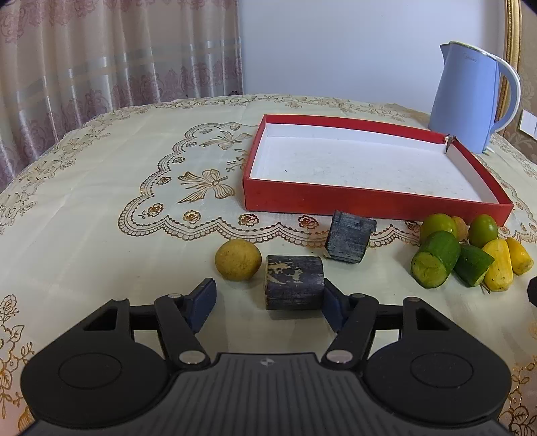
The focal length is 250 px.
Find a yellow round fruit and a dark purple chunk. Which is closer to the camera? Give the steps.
Yellow round fruit: at (237, 259), depth ≈ 16.2 cm
Dark purple chunk: at (294, 283), depth ≈ 13.1 cm
Compare the depths: 13.1 < 16.2
Answer: dark purple chunk
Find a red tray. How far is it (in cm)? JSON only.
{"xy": [369, 201], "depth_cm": 20.8}
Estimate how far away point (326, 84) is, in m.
1.086
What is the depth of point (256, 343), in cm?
13.8
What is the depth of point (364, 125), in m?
0.343
